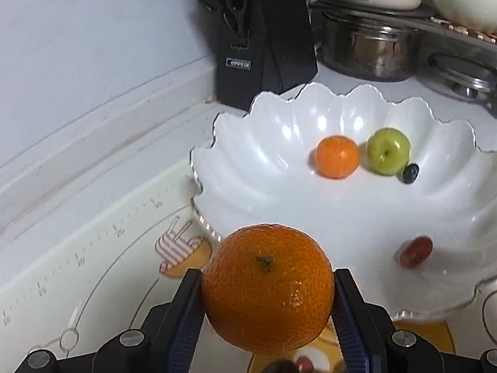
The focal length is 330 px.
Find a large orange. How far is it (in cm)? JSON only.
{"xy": [266, 284], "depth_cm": 9.4}
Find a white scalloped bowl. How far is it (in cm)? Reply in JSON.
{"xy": [257, 173], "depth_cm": 32.2}
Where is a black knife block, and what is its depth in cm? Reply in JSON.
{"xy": [275, 61], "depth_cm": 42.2}
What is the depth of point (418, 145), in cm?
33.6
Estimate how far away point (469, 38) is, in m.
0.401
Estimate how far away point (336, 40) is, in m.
0.535
